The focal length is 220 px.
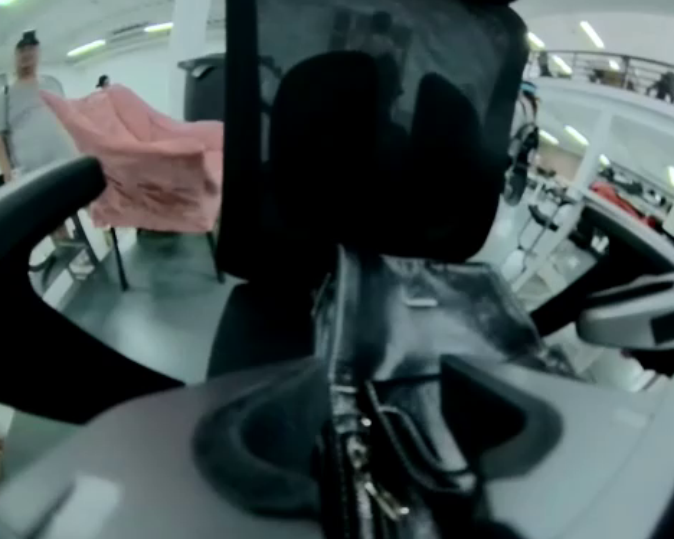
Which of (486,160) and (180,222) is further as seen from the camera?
(180,222)

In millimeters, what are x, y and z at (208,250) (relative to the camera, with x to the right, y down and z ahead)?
(-727, -98, 1172)

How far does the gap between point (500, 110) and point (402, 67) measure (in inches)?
7.66

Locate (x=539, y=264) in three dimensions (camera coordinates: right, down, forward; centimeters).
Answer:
(79.4, -0.5, 63.3)

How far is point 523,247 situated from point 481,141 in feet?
6.34

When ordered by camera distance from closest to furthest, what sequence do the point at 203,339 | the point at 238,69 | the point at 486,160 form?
the point at 238,69
the point at 486,160
the point at 203,339

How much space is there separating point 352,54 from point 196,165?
2.289 feet

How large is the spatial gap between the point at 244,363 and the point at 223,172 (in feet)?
0.75

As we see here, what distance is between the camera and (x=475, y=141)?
0.876 ft

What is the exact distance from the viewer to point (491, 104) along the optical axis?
0.24 metres

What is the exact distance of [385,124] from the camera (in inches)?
9.66

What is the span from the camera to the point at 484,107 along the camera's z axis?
0.24 metres

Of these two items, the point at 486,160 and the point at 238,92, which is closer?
the point at 238,92

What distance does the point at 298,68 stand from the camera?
0.20 metres

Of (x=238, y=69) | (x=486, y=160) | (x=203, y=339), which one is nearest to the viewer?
(x=238, y=69)

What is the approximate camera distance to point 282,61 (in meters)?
0.19

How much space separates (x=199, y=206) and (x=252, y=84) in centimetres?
77.4

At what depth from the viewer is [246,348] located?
0.27 m

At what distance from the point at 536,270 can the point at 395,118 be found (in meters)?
0.86

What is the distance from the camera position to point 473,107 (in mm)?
241

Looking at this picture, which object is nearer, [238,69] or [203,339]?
[238,69]

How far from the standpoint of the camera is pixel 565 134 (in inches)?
92.52

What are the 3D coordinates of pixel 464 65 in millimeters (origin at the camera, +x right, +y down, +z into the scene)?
(178, -311, 209)
